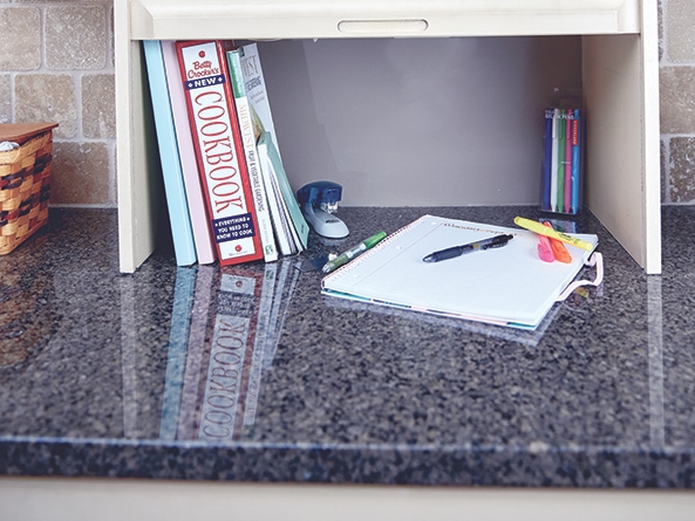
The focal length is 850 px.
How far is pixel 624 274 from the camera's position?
1.00m

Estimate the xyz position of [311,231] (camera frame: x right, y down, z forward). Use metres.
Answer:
(-0.05, -0.04, 1.23)

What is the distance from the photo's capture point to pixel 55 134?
4.34ft

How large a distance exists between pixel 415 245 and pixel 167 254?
326mm

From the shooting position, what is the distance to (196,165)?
1.05m

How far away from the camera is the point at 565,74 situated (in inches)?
51.1

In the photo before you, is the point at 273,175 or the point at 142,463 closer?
the point at 142,463

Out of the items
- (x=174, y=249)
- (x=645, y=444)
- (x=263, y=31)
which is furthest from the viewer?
(x=174, y=249)

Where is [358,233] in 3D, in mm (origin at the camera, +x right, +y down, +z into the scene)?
(15, -38, 1209)

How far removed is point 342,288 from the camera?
37.3 inches

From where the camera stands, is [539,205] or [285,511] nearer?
[285,511]

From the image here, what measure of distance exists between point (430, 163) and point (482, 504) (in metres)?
0.77

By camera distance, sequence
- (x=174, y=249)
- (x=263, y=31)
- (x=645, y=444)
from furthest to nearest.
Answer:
(x=174, y=249)
(x=263, y=31)
(x=645, y=444)

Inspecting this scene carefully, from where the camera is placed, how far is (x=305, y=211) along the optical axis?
126cm

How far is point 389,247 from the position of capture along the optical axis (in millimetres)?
1079

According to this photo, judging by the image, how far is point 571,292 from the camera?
0.94m

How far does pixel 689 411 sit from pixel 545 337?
0.18 meters

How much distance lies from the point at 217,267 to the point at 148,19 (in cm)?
31

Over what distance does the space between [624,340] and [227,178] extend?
0.51 m

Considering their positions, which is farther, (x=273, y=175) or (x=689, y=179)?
(x=689, y=179)

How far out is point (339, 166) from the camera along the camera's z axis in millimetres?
1329

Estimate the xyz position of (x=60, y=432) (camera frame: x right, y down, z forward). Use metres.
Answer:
(-0.21, 0.13, 0.63)

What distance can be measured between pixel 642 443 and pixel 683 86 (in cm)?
84
